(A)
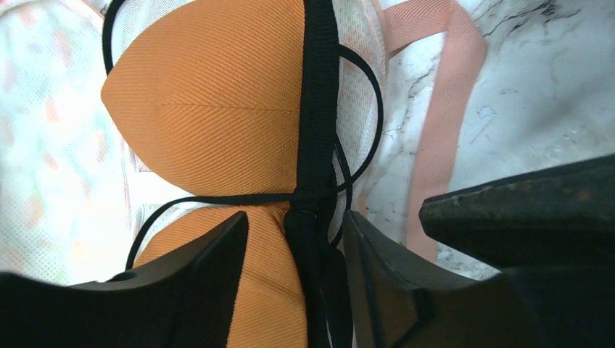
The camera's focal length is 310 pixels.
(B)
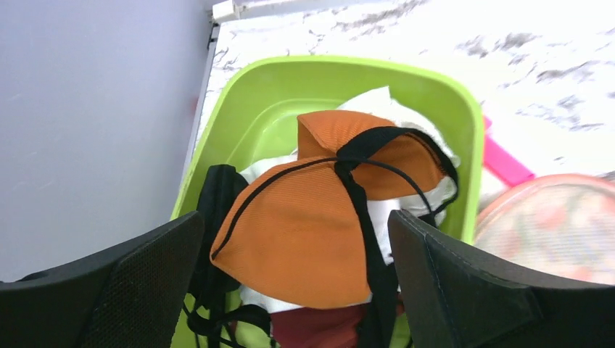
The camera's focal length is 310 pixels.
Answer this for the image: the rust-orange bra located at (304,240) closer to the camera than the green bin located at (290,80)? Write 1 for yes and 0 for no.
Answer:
1
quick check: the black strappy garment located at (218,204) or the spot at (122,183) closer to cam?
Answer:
black strappy garment located at (218,204)
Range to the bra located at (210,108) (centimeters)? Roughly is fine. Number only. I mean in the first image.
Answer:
15
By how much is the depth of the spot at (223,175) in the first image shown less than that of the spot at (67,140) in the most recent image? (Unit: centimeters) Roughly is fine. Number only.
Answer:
15
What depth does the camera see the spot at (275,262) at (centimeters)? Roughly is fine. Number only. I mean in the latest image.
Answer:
27
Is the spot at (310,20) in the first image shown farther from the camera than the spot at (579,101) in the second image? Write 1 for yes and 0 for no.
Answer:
0
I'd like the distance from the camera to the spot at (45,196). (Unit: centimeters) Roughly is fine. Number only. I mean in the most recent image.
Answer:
30
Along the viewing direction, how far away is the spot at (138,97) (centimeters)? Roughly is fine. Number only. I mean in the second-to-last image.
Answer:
17
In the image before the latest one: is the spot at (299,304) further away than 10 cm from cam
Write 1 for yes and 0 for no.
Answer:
1
